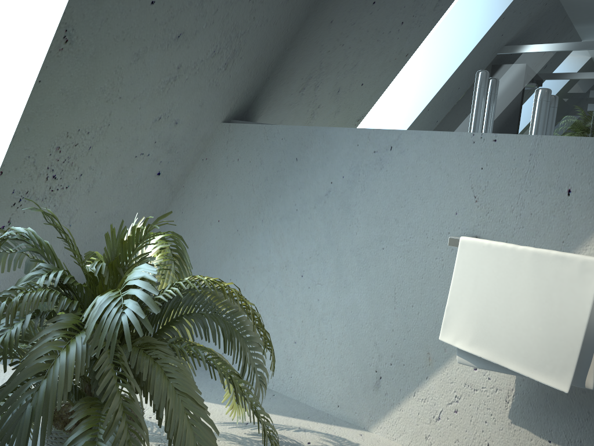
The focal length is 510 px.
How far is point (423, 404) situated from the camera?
1.97 m

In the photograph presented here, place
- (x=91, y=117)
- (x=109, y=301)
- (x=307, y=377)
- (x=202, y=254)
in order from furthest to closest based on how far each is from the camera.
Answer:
(x=202, y=254)
(x=307, y=377)
(x=91, y=117)
(x=109, y=301)

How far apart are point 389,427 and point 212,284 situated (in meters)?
1.07

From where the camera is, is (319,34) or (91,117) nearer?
(91,117)

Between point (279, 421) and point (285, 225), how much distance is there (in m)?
0.84

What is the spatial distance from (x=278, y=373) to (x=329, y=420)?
1.11 feet

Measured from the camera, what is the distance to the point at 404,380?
6.61ft

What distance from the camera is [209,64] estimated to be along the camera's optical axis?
2233 millimetres

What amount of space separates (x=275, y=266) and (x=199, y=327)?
2.96 feet

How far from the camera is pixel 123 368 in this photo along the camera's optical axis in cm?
119

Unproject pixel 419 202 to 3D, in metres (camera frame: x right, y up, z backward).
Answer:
(0.47, 0.08, -1.96)

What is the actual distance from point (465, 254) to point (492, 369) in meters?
0.38

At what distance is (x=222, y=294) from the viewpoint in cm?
157

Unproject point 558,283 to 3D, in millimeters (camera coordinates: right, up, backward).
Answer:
(761, -176, -1498)

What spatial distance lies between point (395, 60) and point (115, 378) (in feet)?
5.37

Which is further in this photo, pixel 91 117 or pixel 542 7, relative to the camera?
pixel 91 117

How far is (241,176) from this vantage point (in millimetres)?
2495

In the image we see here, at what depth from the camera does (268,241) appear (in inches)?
94.7

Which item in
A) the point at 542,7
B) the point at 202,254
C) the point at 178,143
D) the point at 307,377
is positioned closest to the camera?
the point at 542,7

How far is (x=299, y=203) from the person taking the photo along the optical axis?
2.29 metres

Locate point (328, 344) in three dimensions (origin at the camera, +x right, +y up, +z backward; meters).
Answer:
(0.14, -0.52, -2.22)

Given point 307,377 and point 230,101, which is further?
point 230,101

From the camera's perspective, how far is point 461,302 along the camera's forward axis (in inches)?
65.6
